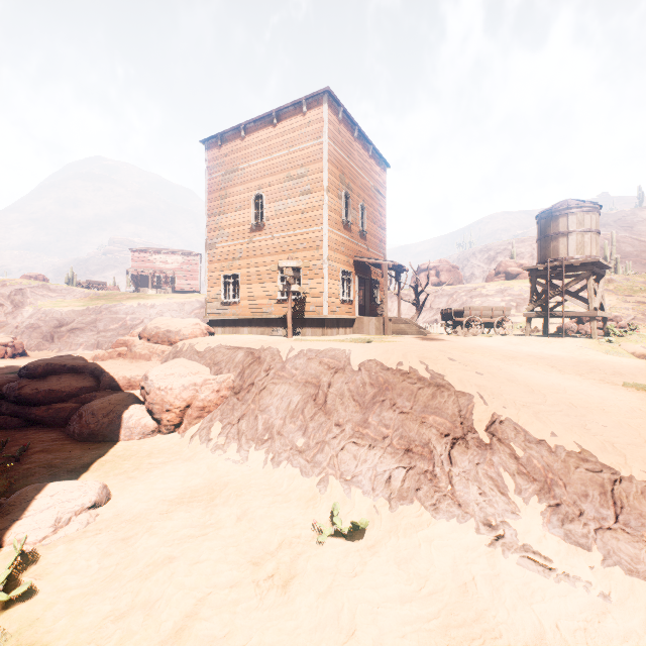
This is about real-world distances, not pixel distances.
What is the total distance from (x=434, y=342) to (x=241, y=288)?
10221 millimetres

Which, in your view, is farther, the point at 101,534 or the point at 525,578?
the point at 101,534

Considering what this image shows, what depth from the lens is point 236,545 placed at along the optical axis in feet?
14.4

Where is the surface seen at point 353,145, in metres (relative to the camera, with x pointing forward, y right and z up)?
(17.19, 1.64, 9.43)

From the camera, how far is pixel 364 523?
14.1 ft

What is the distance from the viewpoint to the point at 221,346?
11.1 m

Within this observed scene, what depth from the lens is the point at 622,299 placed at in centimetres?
2452

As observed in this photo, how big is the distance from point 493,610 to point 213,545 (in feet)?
11.2

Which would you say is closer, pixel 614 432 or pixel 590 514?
pixel 590 514

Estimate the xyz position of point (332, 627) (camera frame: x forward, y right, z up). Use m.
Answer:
(3.22, 0.10, -3.03)

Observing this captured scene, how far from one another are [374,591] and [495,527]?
1882 mm

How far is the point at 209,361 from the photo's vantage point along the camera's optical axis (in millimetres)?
10477

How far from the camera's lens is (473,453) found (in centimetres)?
529

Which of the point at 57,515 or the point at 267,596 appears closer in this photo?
the point at 267,596

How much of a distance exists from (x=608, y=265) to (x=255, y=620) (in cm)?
1934

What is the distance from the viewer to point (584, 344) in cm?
1384

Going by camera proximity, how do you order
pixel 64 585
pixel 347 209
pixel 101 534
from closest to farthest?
pixel 64 585 → pixel 101 534 → pixel 347 209

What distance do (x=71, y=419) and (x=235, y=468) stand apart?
5785 mm

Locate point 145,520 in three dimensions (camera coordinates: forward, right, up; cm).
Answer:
(494, -271, -302)

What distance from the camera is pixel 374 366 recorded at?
7.58 m

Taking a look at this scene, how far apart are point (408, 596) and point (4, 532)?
540 centimetres

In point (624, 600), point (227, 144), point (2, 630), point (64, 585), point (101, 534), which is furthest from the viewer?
point (227, 144)

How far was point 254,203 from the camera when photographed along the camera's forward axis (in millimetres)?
16938
